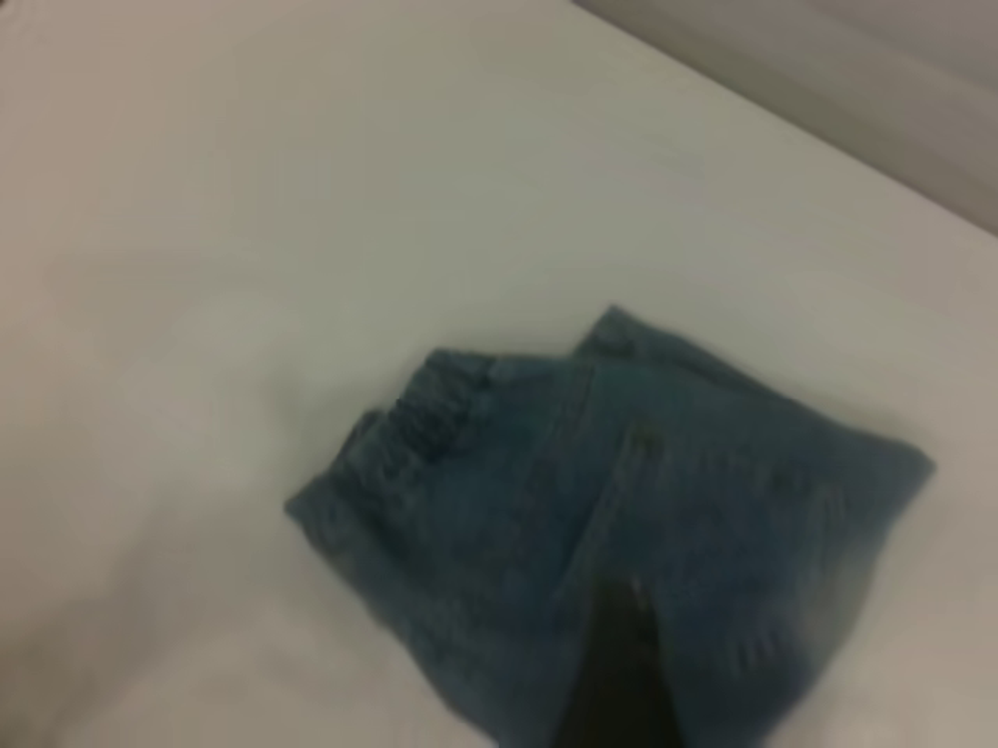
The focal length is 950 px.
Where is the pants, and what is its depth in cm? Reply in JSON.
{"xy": [671, 530], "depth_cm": 51.2}
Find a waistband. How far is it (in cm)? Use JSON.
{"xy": [423, 412], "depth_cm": 55.0}
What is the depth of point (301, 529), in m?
0.569
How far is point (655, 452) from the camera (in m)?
0.529
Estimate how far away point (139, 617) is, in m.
0.565
